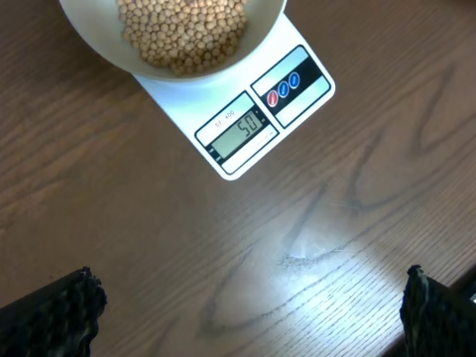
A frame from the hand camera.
I need to know whether the beans seen at column 184, row 31 is less than 20 inches from the hand's fingertips. Reply YES or NO. YES.
how far ahead along the gripper direction is the scale seen at column 258, row 114
Measure in inches. Answer in a sentence. I'd say 9.7 inches.
If the hand keeps moving straight where it points, how far until the fingertips are level with the bowl seen at column 105, row 45 (inches)? Tell me briefly. Roughly 7.6 inches ahead of the tips.
How much left-right adjustment before the fingers are lined up with the bowl seen at column 105, row 45 (inches)? Tell me briefly. Something like 4.5 inches to the left.
